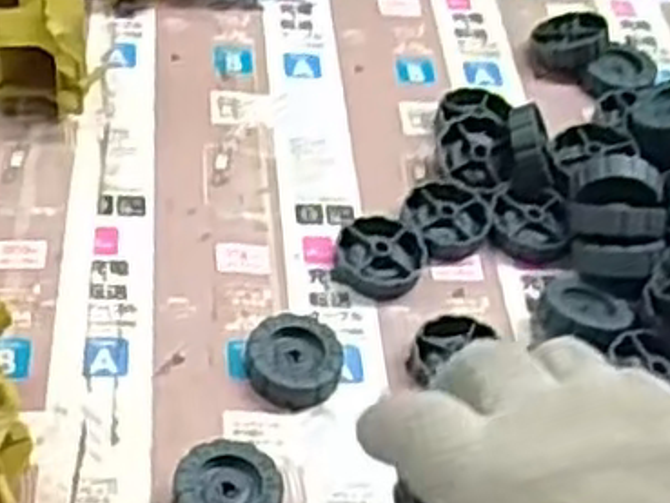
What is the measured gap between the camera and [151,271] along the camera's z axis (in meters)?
0.498

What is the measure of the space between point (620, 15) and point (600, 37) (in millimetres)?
66

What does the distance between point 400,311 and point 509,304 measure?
5.0 centimetres

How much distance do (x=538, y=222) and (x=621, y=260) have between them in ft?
0.152

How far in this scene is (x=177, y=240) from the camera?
512 millimetres

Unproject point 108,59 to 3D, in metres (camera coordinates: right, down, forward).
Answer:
(-0.115, -0.098, 0.588)

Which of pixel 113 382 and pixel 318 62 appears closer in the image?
pixel 113 382

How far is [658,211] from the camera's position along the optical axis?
0.509 meters

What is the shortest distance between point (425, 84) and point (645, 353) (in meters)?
0.196

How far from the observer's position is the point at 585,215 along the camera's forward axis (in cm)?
52.6

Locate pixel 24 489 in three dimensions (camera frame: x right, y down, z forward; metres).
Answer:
(-0.113, 0.087, 0.419)

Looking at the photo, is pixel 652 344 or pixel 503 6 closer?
pixel 652 344

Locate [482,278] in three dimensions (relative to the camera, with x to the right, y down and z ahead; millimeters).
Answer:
(65, 12, 526)

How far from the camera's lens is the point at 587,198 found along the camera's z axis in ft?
1.770

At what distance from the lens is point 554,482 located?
321 mm

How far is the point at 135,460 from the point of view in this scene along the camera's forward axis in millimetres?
437

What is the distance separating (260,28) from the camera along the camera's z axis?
0.621 m

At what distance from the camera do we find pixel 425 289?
0.523 metres

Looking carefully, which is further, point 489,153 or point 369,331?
point 489,153

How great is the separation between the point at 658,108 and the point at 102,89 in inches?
10.44

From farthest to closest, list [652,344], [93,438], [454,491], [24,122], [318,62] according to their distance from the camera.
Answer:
1. [318,62]
2. [24,122]
3. [652,344]
4. [93,438]
5. [454,491]

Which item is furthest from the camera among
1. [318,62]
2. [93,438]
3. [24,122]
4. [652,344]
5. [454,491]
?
[318,62]

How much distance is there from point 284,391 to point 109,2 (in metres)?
0.258
